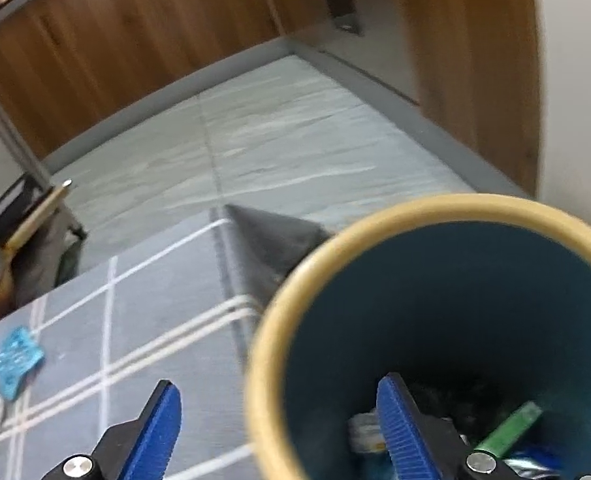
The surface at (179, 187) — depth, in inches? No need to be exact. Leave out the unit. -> 40
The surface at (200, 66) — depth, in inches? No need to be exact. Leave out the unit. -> 60
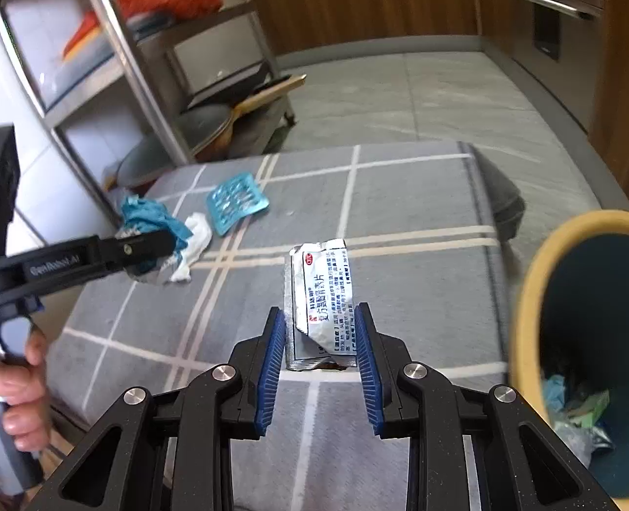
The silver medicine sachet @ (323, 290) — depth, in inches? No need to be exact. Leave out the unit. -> 5
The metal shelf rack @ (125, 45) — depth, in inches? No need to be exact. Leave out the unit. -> 12
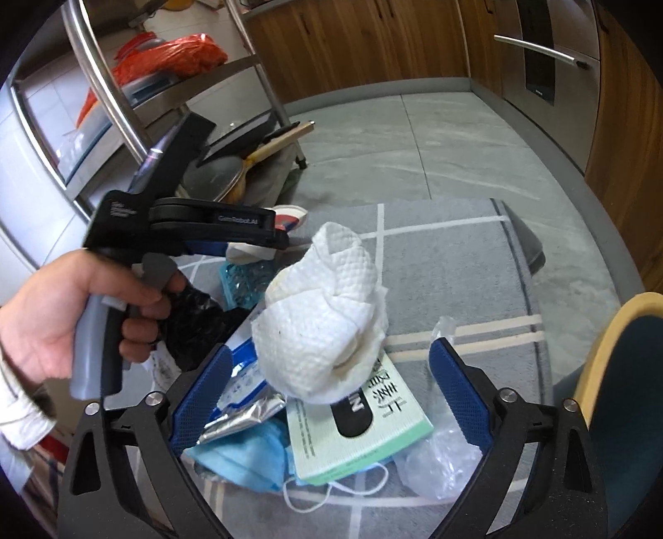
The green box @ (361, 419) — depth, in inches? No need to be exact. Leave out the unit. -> 4
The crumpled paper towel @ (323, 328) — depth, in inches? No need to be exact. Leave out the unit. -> 5
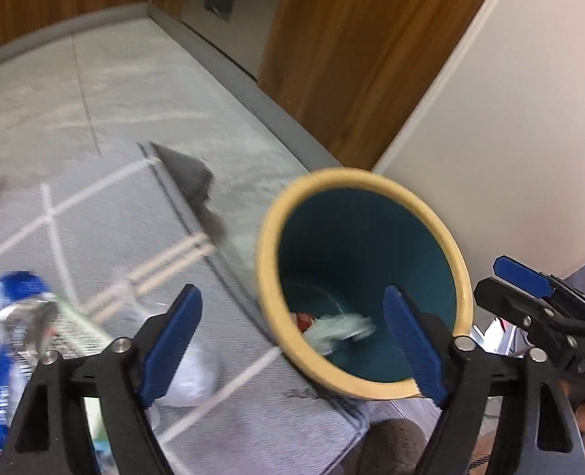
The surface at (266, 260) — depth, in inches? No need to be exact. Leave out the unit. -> 9
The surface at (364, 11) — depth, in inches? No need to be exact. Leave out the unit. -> 14
